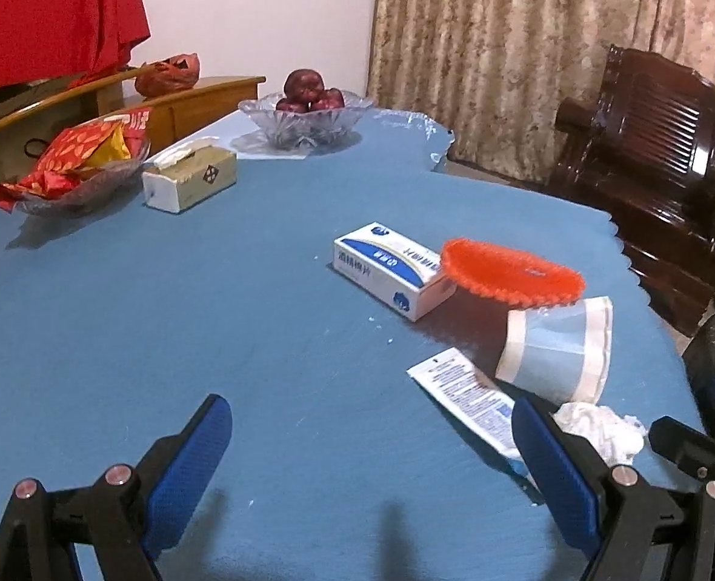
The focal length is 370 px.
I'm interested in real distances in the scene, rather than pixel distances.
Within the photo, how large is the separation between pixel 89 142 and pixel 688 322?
1773 millimetres

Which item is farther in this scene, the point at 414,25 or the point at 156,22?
the point at 414,25

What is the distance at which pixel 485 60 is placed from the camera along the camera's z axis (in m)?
1.829

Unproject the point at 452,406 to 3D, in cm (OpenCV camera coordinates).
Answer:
(6.1, 7.5, 22.7)

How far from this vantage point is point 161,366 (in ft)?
0.832

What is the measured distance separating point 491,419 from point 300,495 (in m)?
0.126

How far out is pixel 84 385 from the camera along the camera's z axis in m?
0.230

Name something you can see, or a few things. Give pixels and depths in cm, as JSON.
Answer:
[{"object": "white-and-blue box", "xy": [391, 270], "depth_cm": 30.4}]

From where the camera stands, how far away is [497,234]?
42.2 cm

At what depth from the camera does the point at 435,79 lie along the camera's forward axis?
2.069 meters

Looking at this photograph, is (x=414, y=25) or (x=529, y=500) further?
(x=414, y=25)

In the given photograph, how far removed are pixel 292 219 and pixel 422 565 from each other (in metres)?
0.379

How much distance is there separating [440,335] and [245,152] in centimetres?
55.7

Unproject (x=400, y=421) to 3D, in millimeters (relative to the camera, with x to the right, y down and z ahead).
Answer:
(27, 83, 226)

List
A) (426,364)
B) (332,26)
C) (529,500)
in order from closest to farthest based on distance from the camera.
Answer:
(529,500) → (426,364) → (332,26)

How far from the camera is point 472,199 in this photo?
0.489 meters

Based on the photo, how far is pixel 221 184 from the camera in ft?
1.640

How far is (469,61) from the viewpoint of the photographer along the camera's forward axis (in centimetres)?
188.6
